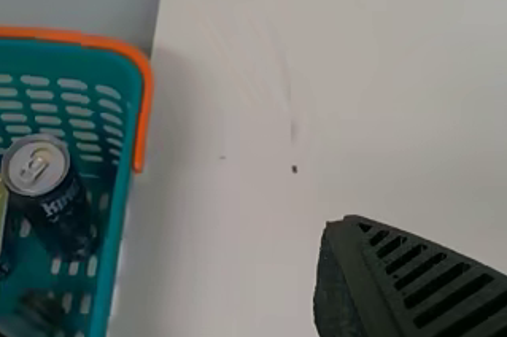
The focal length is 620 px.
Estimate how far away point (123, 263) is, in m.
0.463
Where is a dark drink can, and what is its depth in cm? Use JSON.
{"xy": [43, 182], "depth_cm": 48.1}
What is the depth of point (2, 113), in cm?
59.2
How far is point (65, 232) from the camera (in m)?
0.544
